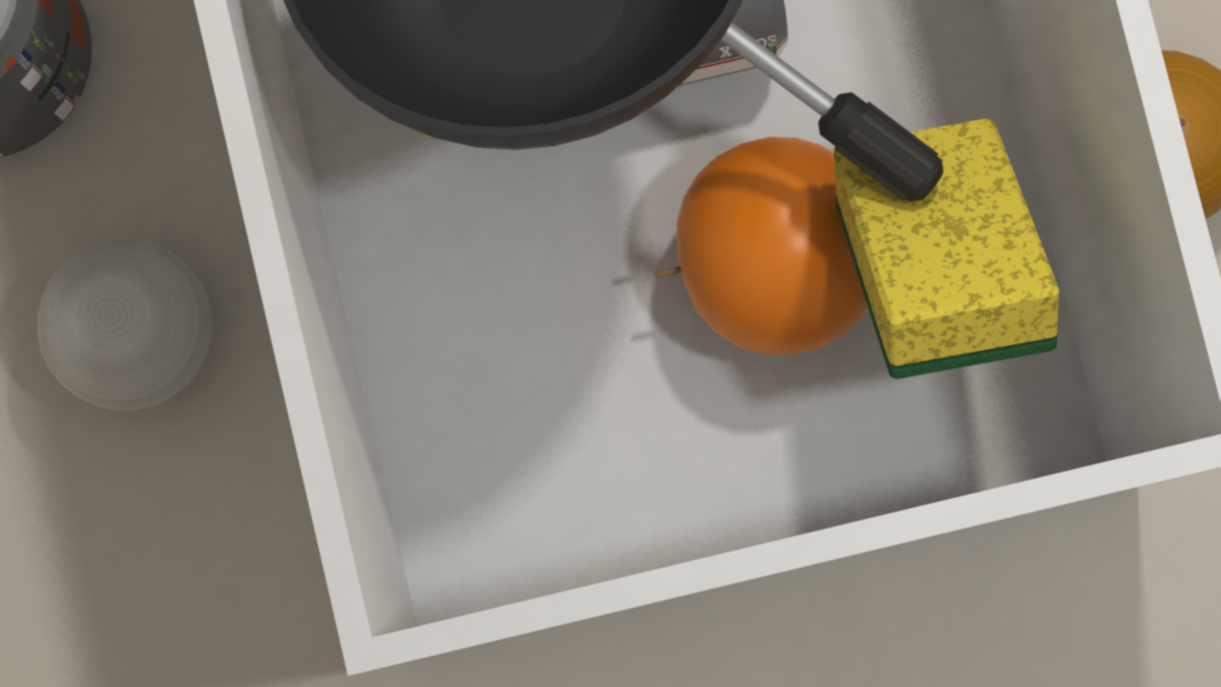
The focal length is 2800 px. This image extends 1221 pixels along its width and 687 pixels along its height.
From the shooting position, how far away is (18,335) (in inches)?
43.91

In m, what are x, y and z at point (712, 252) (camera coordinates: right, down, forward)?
(0.038, -0.034, 1.042)

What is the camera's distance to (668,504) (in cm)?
110.6

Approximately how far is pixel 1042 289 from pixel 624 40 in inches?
6.57

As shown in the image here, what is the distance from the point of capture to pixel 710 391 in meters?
1.11

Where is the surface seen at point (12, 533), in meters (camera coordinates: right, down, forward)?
(-0.237, 0.075, 1.108)

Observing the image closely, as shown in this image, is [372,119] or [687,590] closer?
[687,590]

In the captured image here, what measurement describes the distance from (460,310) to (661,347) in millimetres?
81

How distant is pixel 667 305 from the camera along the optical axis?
3.652ft

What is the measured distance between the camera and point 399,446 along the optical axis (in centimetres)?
110.8

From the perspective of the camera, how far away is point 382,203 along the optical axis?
1117mm

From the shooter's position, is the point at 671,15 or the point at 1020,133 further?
the point at 1020,133

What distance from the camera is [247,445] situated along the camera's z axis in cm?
111.1

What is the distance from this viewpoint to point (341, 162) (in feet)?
3.67

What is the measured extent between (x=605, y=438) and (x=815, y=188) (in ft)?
0.46

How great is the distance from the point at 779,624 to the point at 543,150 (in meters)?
0.21
